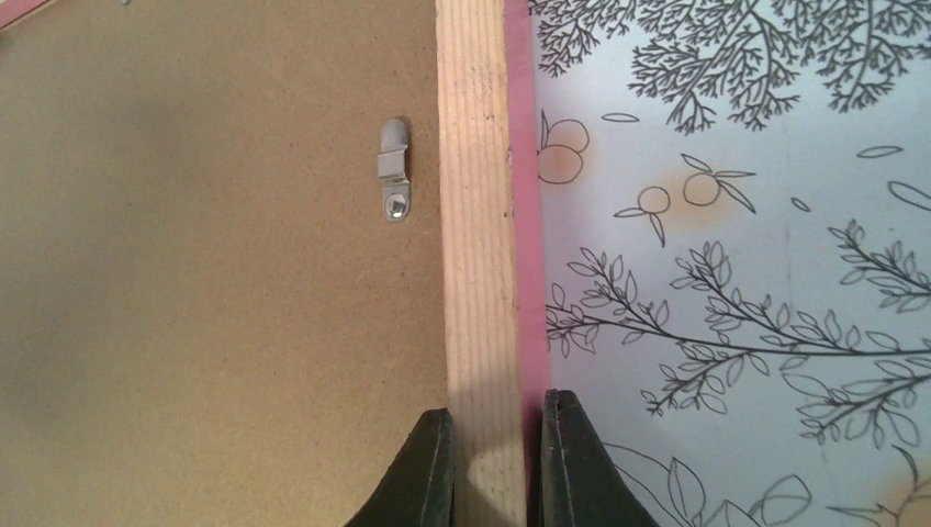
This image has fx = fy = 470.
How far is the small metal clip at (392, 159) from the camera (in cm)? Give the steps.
Real span ≈ 2.4 cm
Edges: (391, 120), (395, 221)
Apparent span = √((395 - 391)² + (221 - 120)²) = 101 px
Distance = focal length · real span / apparent span = 470 · 2.4 / 101 = 11.2 cm
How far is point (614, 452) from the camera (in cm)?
9.6
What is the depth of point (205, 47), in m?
0.145
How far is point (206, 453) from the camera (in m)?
0.134
